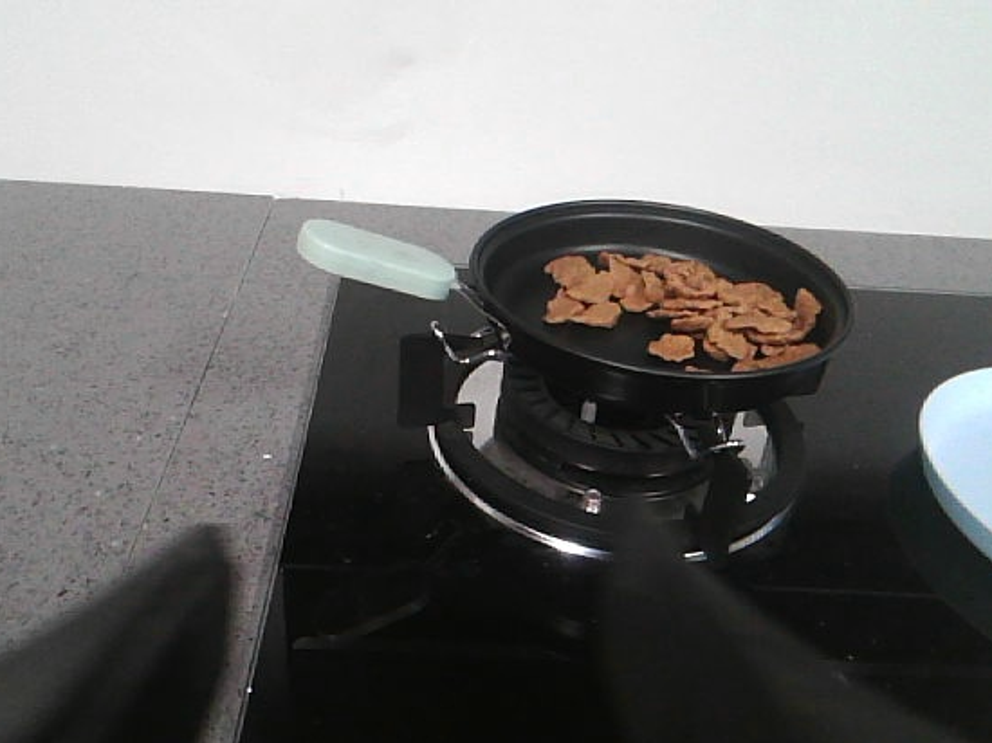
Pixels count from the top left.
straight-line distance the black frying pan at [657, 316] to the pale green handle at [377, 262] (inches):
5.4
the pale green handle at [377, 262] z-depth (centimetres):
33.5
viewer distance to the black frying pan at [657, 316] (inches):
15.7
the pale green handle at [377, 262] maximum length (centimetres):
6.4
